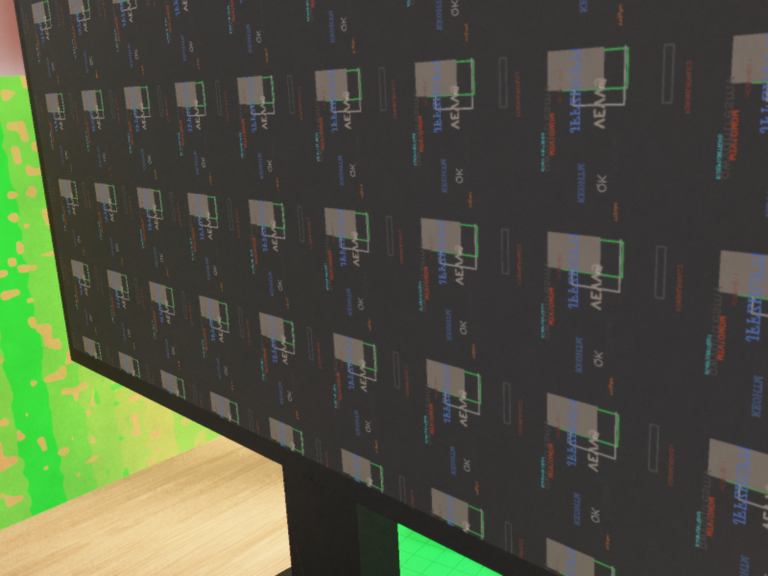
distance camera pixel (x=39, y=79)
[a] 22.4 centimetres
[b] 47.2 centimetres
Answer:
[b]
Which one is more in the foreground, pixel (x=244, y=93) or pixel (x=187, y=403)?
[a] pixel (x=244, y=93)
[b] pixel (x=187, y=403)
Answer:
[a]
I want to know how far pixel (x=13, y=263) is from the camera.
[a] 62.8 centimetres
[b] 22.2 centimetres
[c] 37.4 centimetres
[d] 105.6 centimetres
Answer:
[a]
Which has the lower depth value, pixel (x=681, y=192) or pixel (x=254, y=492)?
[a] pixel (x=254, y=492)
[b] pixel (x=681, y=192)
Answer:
[b]
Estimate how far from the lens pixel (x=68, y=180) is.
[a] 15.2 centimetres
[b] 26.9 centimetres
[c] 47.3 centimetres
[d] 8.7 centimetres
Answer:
[c]
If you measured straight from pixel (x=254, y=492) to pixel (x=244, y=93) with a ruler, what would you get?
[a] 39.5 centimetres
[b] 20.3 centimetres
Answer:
[a]
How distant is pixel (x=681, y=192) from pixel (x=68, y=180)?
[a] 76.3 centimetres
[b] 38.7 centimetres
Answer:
[b]
